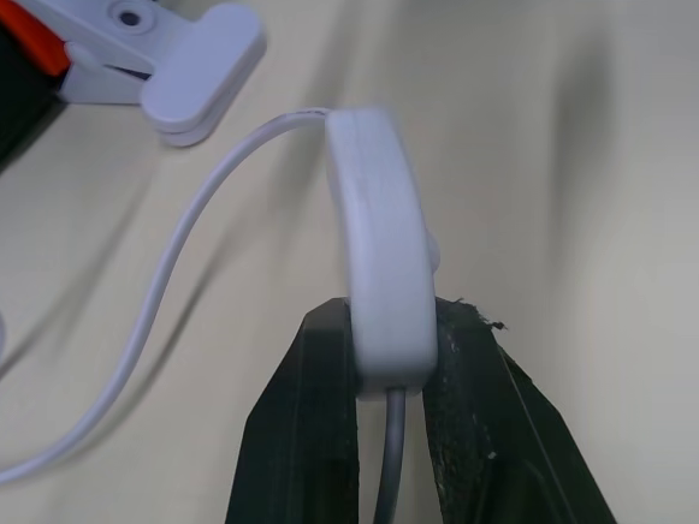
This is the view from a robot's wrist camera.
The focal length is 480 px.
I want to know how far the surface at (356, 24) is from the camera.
0.207 meters
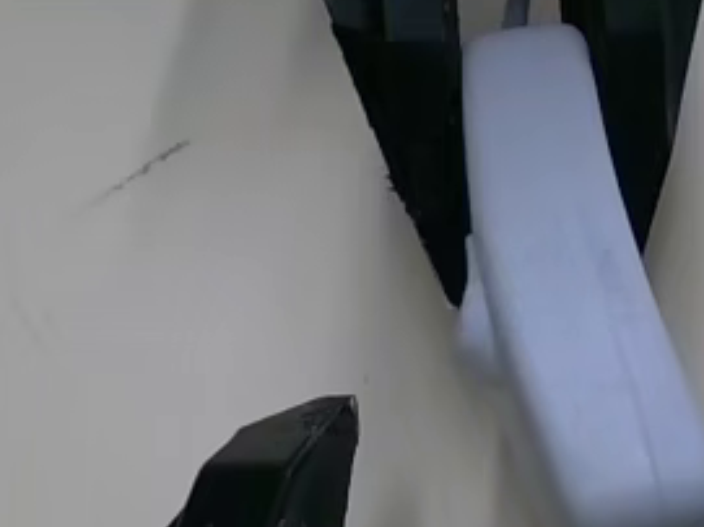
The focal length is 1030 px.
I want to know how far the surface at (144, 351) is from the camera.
0.163 meters
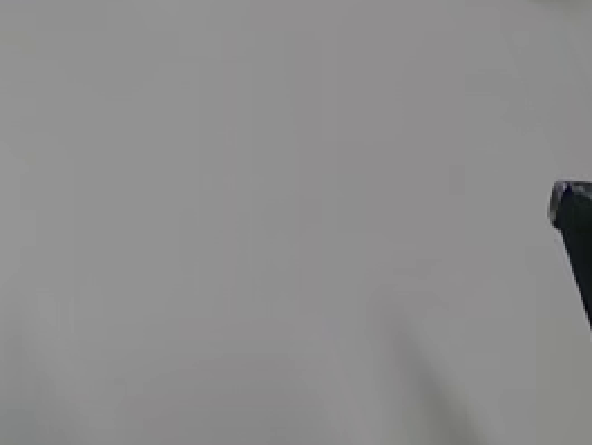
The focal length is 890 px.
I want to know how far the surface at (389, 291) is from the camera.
0.200 meters
